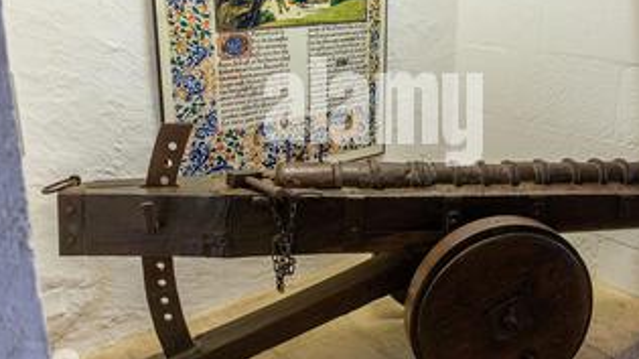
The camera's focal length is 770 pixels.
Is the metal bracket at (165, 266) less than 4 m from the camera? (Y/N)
Y
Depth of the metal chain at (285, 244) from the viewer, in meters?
about 2.233 m
